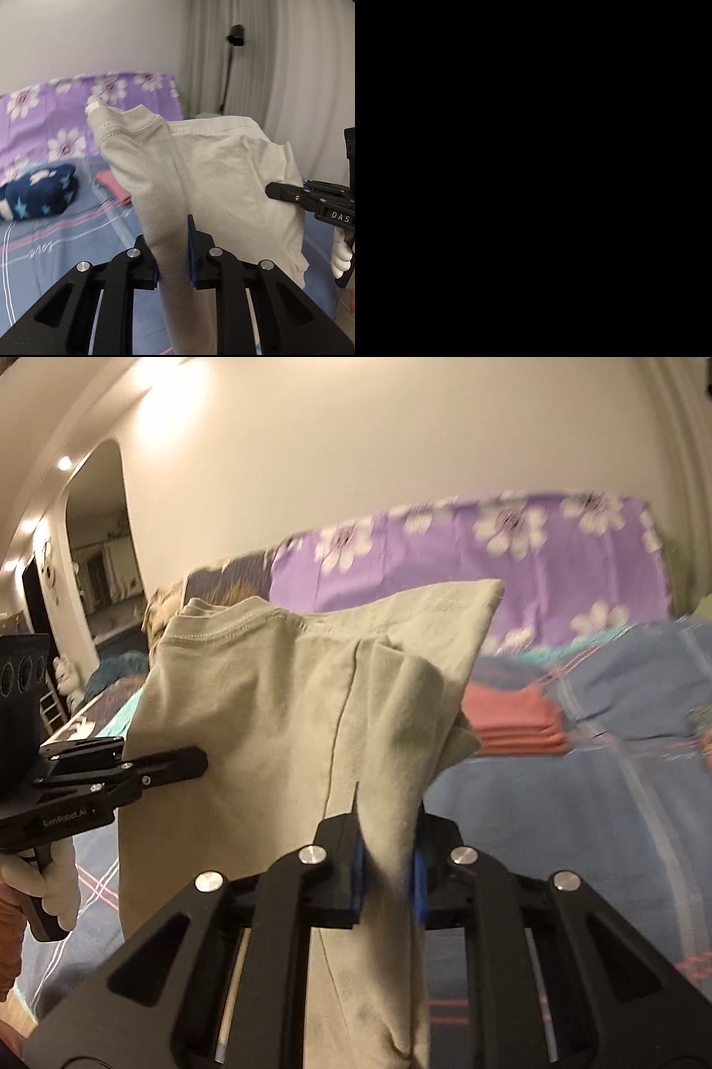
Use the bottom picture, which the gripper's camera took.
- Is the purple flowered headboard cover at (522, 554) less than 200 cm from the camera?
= yes
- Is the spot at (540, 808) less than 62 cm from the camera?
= yes
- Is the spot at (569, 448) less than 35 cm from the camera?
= no
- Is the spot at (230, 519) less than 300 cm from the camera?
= yes
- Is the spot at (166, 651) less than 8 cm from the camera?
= no
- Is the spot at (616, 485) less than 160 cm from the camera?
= yes
